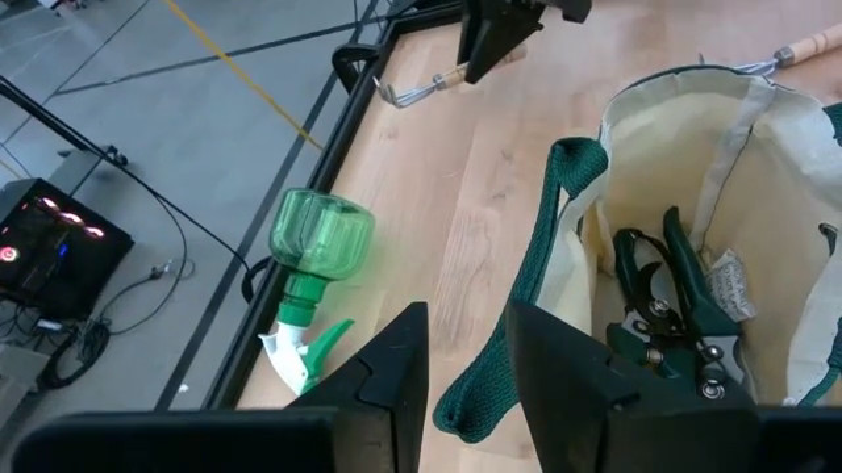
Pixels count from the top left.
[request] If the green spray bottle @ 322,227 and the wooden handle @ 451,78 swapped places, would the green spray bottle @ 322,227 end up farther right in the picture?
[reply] yes
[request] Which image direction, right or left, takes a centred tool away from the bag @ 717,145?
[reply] left
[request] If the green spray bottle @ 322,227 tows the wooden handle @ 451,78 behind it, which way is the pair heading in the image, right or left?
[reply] left
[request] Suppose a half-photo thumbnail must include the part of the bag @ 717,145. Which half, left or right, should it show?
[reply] right
